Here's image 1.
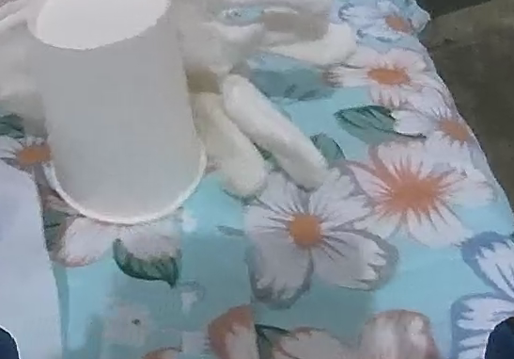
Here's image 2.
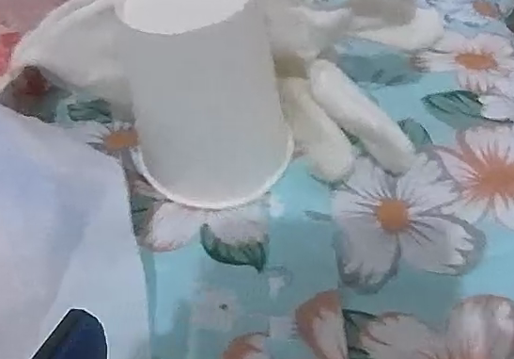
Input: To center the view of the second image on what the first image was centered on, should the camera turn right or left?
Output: right
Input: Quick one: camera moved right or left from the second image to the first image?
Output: right
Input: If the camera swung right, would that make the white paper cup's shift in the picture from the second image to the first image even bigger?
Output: yes
